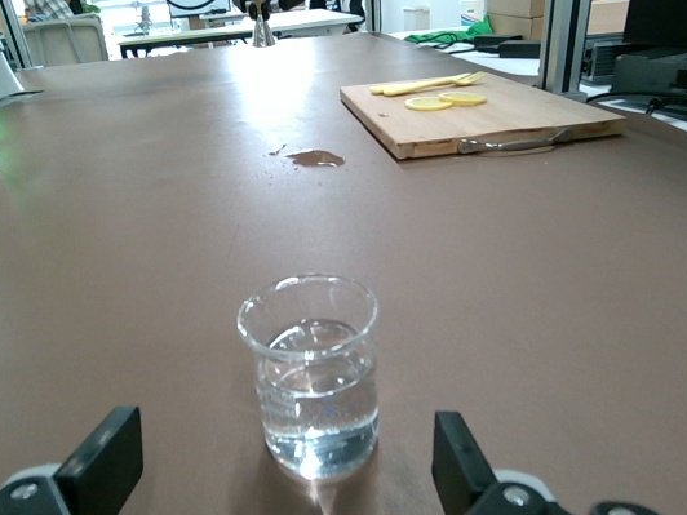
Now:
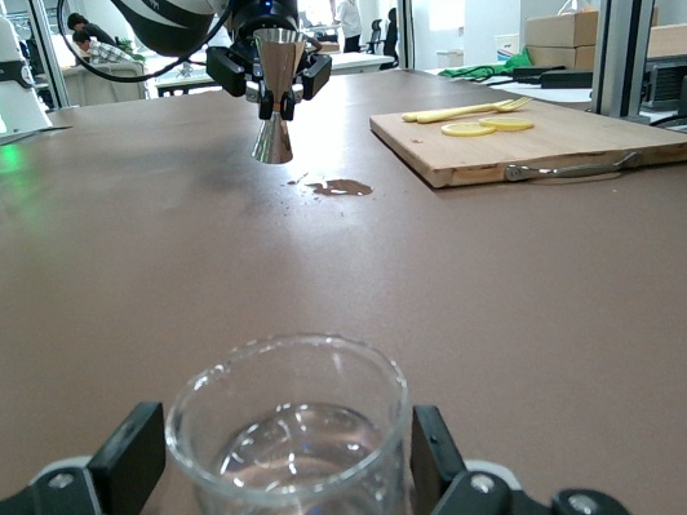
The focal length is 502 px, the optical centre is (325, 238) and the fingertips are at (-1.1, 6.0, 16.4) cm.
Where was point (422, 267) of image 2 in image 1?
[388, 229]
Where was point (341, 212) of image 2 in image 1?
[319, 181]
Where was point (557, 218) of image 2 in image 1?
[497, 187]
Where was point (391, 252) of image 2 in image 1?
[362, 216]
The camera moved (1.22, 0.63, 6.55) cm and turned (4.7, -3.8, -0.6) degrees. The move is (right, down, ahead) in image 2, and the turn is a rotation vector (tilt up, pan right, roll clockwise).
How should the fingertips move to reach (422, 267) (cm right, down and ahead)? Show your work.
In image 1: (388, 229)
Lens distortion: small
Without the rotation = (388, 229) rotated by (-4.7, 3.8, 0.6) degrees = (422, 271)
Shift in y = 271 - 267 = 4 px, too small to triangulate
Estimated depth ≈ 28.5 cm
Right of the camera = (x - centre x) * depth / focal length = (422 - 325) * 28.5 / 502 = 5.5 cm
Down from the camera = (y - centre y) * depth / focal length = (267 - 238) * 28.5 / 502 = 1.6 cm
Offset = (right, down, depth) - fingertips = (5.5, 1.6, 28.5) - (-1.1, 6.0, 16.4) = (6.6, -4.4, 12.1) cm
Would closing now pinch that exact spot? no
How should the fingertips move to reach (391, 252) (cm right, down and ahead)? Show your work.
In image 1: (362, 216)
Lens distortion: small
Without the rotation = (362, 216) rotated by (-4.7, 3.8, 0.6) degrees = (396, 258)
Shift in y = 258 - 252 = 6 px, too small to triangulate
Estimated depth ≈ 30.9 cm
Right of the camera = (x - centre x) * depth / focal length = (391 - 325) * 30.9 / 502 = 4.1 cm
Down from the camera = (y - centre y) * depth / focal length = (252 - 238) * 30.9 / 502 = 0.9 cm
Offset = (right, down, depth) - fingertips = (4.1, 0.9, 30.9) - (-1.1, 6.0, 16.4) = (5.2, -5.1, 14.5) cm
Would closing now pinch that exact spot? no
